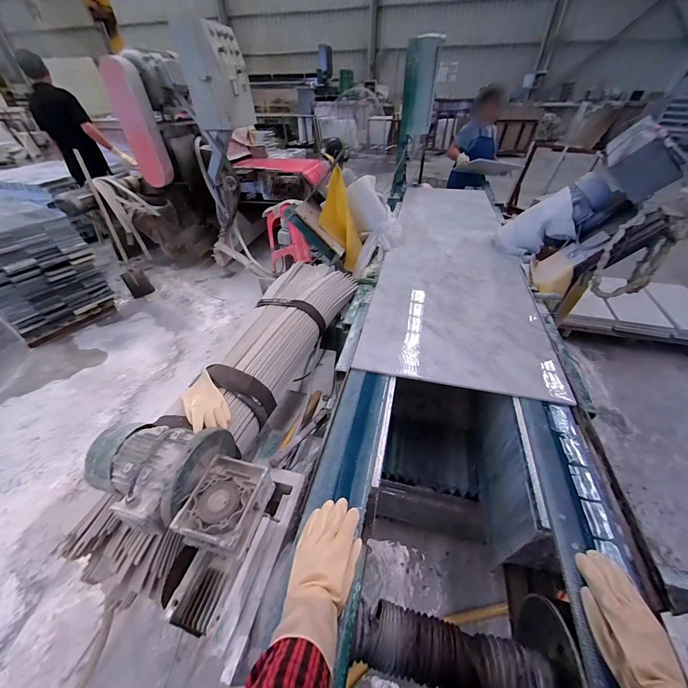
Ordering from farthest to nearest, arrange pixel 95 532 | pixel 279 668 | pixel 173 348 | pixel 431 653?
pixel 173 348, pixel 95 532, pixel 431 653, pixel 279 668

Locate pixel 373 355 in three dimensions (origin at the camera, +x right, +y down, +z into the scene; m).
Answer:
(0.091, 0.036, 0.920)

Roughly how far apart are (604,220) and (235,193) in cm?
233.8

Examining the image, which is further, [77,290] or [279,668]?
[77,290]

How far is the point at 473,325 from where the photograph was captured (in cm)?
101.9

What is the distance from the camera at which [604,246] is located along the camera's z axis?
124.6 centimetres

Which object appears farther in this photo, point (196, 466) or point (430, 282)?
point (430, 282)

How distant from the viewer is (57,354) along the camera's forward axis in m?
1.91

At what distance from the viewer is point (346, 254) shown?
1.52 meters

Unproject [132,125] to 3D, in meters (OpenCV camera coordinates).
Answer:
(-1.381, -1.427, 1.933)

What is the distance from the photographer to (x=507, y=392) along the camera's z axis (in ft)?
2.70

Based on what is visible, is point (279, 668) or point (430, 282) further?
point (430, 282)

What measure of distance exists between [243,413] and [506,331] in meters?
0.89

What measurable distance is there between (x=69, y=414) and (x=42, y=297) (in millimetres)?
858

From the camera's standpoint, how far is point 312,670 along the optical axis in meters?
0.30

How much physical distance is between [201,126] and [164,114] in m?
0.24

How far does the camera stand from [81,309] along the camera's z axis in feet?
6.93

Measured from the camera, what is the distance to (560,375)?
2.766 feet

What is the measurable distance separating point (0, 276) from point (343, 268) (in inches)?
77.47

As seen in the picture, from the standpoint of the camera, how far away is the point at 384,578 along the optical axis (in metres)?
1.09

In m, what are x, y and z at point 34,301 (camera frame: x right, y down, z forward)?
(-1.955, -0.269, 1.868)

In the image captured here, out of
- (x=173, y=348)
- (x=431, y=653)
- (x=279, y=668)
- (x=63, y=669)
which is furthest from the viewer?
(x=173, y=348)

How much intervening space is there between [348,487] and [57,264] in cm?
237.4
